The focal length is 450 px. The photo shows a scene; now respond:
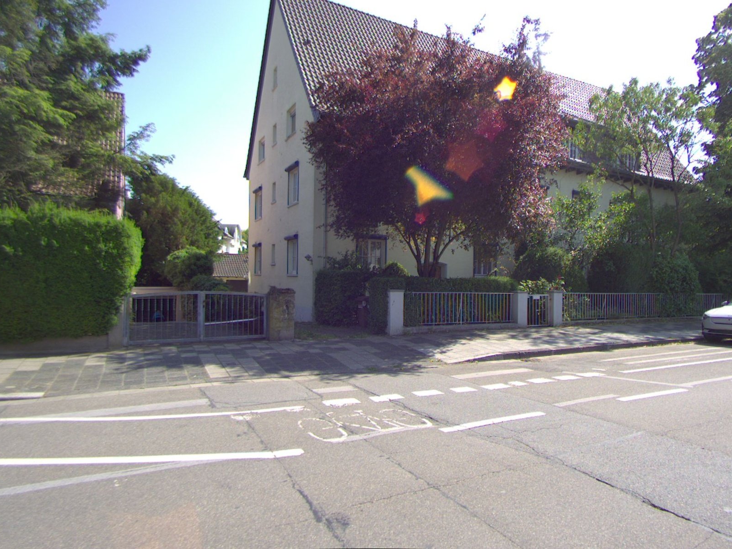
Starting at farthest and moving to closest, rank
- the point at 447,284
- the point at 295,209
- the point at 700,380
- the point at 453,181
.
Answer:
1. the point at 295,209
2. the point at 447,284
3. the point at 453,181
4. the point at 700,380

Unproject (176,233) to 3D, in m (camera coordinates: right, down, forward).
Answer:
(-11.81, -2.49, 28.28)

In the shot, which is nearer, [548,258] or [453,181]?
[453,181]

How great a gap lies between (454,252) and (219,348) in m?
13.7

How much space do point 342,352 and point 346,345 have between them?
58 centimetres

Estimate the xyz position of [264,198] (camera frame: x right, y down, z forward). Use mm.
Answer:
(-5217, -3783, 23382)

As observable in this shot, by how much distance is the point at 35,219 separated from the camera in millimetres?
8149

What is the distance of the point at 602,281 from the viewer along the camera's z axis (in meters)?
17.5

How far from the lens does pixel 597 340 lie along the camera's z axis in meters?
11.2

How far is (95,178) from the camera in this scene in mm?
15878

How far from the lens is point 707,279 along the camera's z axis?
19960 mm

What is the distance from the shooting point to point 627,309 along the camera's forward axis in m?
16.9

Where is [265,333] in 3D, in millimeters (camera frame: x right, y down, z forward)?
(-2326, 1309, 10417)

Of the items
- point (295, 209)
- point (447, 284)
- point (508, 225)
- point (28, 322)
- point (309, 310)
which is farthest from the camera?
point (295, 209)

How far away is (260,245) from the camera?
947 inches

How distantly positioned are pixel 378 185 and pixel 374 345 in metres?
4.47

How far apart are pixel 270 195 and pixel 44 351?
15394 millimetres

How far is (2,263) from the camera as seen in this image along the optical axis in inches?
312

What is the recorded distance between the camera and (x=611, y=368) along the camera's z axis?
776 centimetres

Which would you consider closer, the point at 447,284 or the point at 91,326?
the point at 91,326

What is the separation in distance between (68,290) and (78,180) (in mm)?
6934

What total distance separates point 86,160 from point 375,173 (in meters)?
9.33
